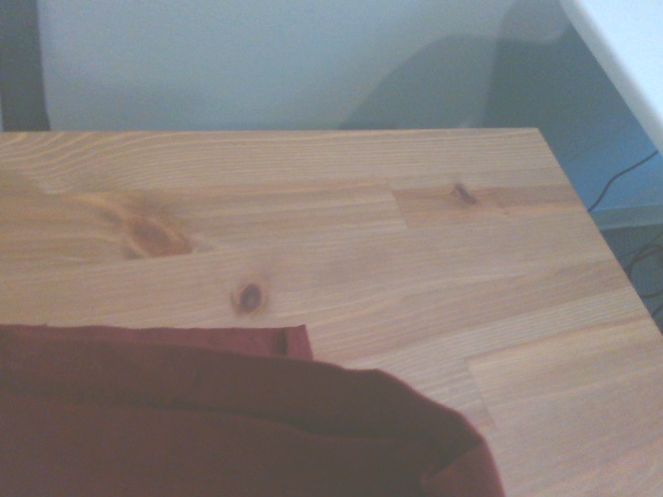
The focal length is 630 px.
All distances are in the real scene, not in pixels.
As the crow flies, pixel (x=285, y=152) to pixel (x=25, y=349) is 21.1 centimeters.
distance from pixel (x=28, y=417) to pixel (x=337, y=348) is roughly 15.8 centimeters
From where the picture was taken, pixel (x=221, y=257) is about 35.6 centimeters away.
